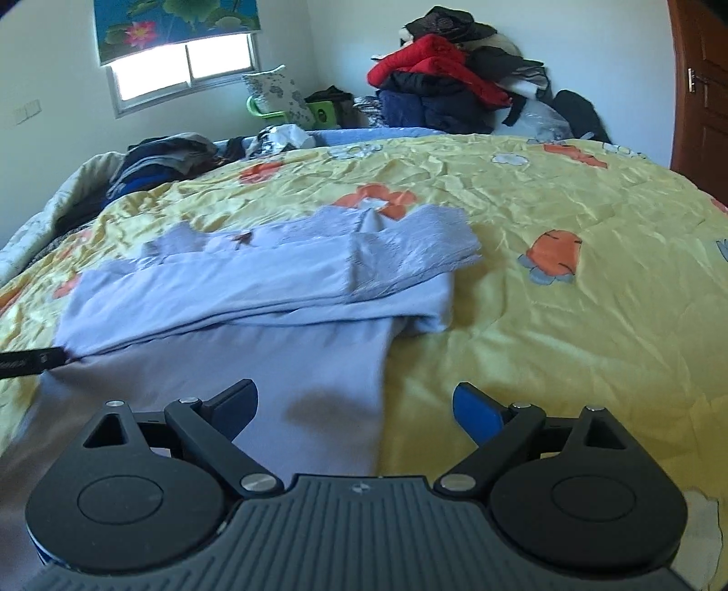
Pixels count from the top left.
What's the distance to the spot at [100, 250] from the camera position? Tell me briefly.
Roughly 42.1 cm.
Which lies at a shorter distance from the camera: the spot at [583, 131] or the spot at [283, 123]? Tell me briefly.
The spot at [583, 131] is closest.
Compute the depth of the spot at [358, 344] in camera coordinates. Tell me briefly.
About 18.5 cm.
